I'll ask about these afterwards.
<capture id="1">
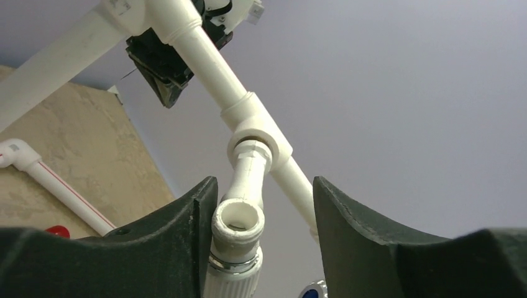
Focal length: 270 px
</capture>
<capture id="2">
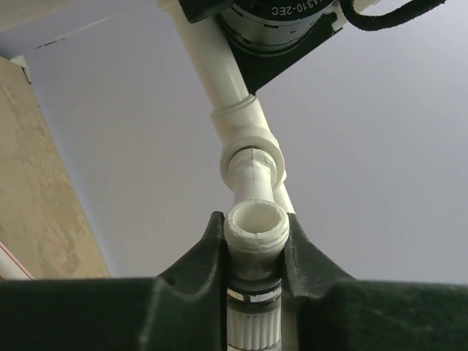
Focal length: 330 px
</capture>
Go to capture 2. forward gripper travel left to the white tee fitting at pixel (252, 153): 1.7 inches
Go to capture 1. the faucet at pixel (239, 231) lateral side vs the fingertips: left
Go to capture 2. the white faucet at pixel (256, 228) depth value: 4.6 inches
